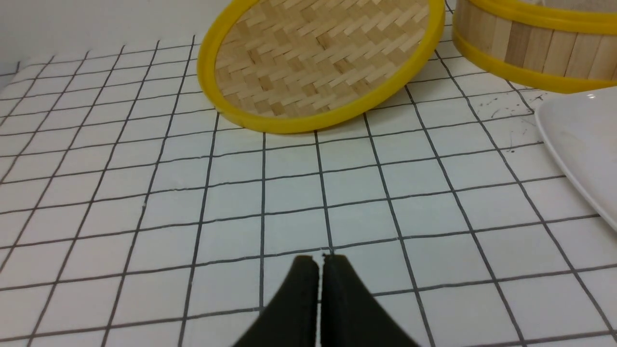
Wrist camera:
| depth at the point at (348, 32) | 17.5 inches |
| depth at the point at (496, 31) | 15.8 inches |
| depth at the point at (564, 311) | 9.5 inches |
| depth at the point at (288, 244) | 11.7 inches |
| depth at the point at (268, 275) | 11.0 inches |
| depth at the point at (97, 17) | 21.1 inches |
